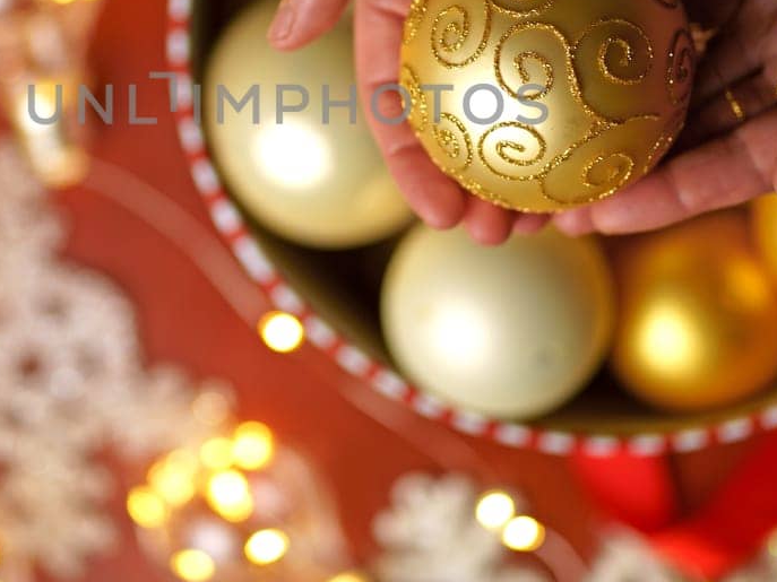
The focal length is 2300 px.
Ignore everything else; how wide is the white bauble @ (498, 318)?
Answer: 73 millimetres
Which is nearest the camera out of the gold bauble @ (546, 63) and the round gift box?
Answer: the gold bauble
